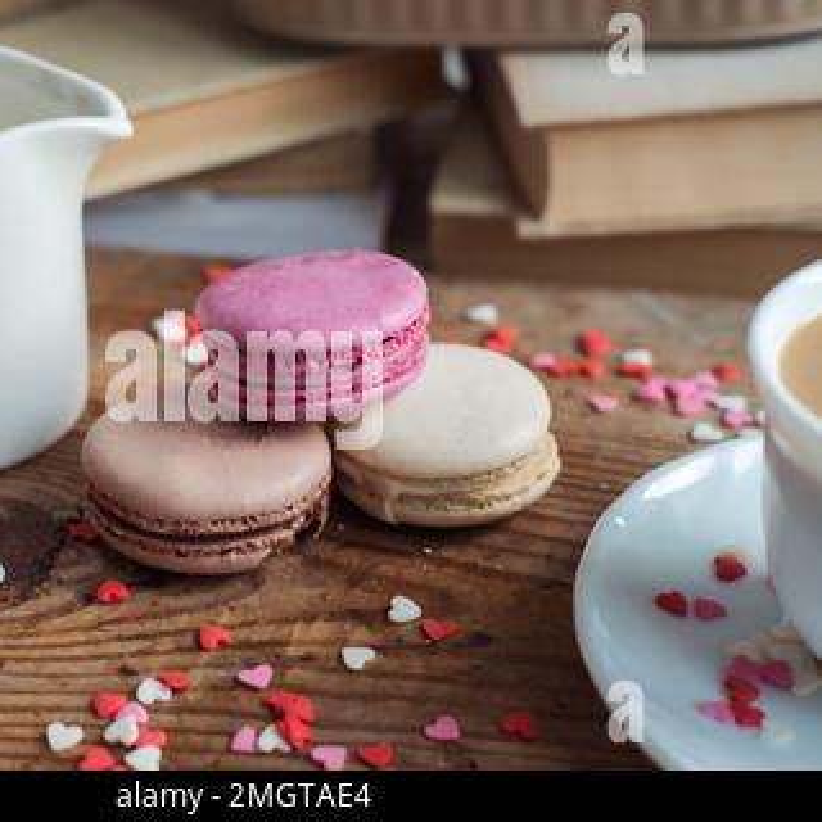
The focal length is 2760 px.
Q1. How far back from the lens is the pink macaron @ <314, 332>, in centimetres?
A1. 53.2

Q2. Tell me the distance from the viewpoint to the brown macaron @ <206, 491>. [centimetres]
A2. 52.7

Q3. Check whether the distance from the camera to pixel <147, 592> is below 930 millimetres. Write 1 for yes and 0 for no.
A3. 1

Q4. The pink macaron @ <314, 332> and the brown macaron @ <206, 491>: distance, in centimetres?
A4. 3.7

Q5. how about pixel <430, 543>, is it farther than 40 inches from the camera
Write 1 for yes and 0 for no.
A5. 0

